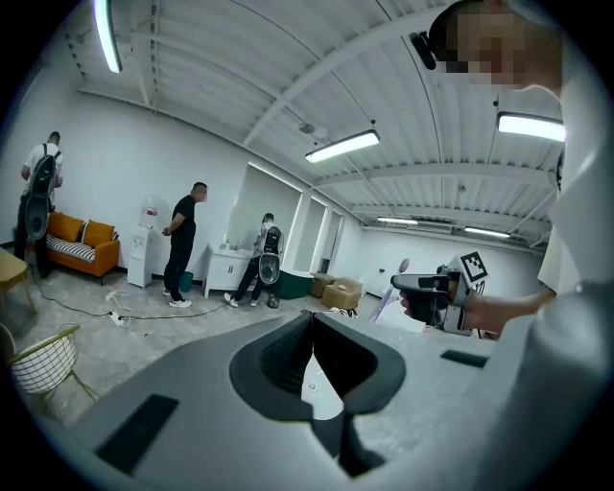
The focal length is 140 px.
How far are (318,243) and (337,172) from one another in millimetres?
2019

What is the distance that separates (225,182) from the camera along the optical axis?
2341mm

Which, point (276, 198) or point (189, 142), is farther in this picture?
point (276, 198)

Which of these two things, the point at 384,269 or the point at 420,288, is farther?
the point at 384,269

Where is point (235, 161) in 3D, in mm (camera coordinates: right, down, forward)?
(-1385, -1552, 2371)

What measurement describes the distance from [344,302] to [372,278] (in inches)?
101.83

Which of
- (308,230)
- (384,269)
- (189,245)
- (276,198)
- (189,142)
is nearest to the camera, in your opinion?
(189,245)

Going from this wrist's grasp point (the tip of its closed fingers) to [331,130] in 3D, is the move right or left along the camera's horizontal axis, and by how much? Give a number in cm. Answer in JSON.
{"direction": "right", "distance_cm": 31.3}

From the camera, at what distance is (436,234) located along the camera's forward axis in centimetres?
349.0

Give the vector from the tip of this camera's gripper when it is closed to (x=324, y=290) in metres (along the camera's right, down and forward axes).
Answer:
(0.356, 1.008, 3.059)

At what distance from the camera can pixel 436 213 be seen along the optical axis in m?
2.75

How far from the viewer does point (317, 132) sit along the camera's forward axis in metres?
1.50

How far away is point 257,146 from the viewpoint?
2336mm

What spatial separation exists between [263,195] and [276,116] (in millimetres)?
1595

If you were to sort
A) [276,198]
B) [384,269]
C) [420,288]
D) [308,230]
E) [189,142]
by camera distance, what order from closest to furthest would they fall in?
[420,288], [189,142], [276,198], [308,230], [384,269]

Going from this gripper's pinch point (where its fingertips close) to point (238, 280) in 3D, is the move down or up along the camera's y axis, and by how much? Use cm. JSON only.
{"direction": "down", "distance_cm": 58.4}

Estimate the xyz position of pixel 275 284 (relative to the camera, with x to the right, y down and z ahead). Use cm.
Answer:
(-67.6, 85.2, 289.0)

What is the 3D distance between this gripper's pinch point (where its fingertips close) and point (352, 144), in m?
1.94

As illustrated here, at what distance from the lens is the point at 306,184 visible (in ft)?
11.86

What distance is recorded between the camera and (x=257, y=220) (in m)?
2.94

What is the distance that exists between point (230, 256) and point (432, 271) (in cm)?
533.0

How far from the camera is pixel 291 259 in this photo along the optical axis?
11.586 ft

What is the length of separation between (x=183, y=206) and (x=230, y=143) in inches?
64.95

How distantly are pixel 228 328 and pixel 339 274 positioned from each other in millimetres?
3872

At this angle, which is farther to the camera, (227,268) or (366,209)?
(366,209)

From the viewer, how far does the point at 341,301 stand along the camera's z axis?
9.520 ft

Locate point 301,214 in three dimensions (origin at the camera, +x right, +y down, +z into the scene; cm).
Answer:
(-17.2, -72.7, 359.5)
